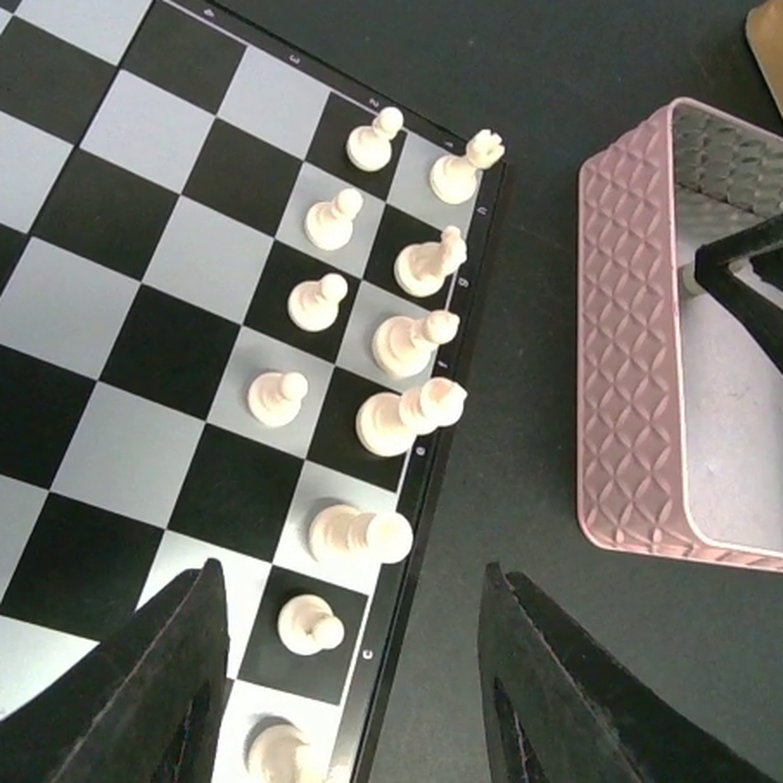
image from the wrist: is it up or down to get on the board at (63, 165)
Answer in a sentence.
The answer is up.
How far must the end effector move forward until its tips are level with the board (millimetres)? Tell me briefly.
About 129 mm.
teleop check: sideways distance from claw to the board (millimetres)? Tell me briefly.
Something like 86 mm left.
